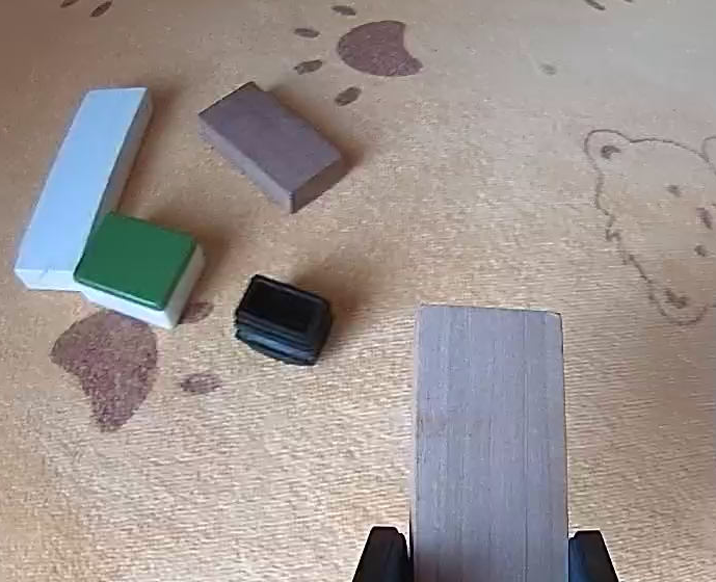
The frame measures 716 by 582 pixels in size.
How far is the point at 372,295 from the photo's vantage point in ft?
0.746

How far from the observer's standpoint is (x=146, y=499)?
7.61 inches

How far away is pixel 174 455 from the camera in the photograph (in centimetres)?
20.0

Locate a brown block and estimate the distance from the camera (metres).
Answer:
(272, 159), 0.239 metres

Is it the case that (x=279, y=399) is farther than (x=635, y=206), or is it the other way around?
(x=635, y=206)

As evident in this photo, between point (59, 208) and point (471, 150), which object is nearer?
point (59, 208)

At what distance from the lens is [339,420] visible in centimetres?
20.6

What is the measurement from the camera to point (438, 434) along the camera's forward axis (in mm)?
118

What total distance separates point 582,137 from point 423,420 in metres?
0.195

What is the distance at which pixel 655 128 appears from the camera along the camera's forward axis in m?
0.274

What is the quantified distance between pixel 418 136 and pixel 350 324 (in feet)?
0.296

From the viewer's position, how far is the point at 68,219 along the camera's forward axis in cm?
22.5

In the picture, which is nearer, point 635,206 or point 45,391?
point 45,391

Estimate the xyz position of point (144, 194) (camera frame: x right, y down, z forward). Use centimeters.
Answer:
(-8.7, -4.0, 24.8)

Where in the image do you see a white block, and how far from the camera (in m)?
(79,191), 0.231 m

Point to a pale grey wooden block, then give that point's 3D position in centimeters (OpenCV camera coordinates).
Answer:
[488, 508], at (2.4, 4.0, 11.2)

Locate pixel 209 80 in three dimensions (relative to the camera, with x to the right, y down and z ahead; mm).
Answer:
(-70, -96, 278)

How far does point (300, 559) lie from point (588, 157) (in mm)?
200

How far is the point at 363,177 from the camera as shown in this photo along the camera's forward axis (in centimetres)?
25.2

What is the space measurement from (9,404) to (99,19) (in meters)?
0.206

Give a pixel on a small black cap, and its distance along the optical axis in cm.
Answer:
(282, 320), 20.0 cm

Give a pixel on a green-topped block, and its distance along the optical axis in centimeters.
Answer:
(139, 269), 21.1 centimeters
